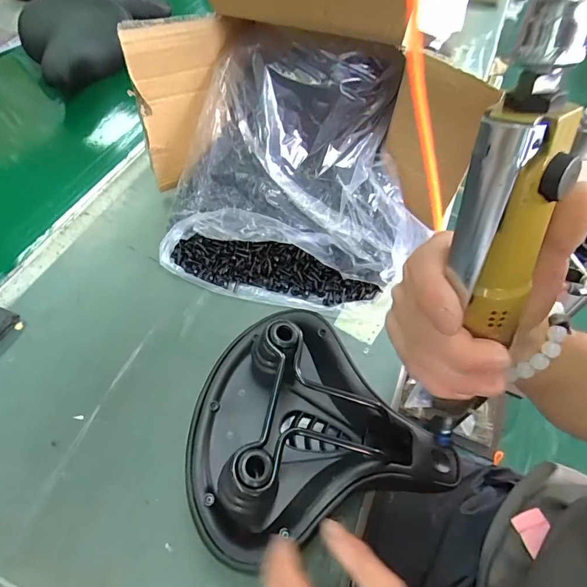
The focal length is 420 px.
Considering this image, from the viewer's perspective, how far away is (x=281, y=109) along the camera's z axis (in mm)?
535

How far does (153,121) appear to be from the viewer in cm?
56.1

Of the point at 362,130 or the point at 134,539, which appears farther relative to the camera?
the point at 362,130

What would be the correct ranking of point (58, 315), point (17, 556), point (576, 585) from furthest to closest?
1. point (58, 315)
2. point (17, 556)
3. point (576, 585)

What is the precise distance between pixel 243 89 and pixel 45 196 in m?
0.982

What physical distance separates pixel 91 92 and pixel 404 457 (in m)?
0.897

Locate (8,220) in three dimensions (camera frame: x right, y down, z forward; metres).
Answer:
(-0.840, -0.217, 1.190)

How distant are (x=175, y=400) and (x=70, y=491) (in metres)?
0.133

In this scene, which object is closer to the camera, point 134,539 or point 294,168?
point 134,539

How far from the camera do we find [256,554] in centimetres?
33.3

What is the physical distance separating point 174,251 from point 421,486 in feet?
1.364

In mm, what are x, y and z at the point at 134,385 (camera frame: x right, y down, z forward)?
(-185, 106, 479)

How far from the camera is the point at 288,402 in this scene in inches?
16.88

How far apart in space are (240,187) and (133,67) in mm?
198

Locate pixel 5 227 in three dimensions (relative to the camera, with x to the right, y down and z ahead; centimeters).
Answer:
(-84.9, -19.5, 119.1)

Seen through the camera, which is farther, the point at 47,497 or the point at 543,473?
the point at 543,473

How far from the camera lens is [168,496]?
42.3cm

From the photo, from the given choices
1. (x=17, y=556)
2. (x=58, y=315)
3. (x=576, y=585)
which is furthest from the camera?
(x=58, y=315)

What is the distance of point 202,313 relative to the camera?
0.544 m

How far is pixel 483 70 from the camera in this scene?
3.449ft

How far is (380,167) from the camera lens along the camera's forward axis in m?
0.587

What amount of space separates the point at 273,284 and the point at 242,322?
73 mm

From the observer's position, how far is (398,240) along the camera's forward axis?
1.798ft
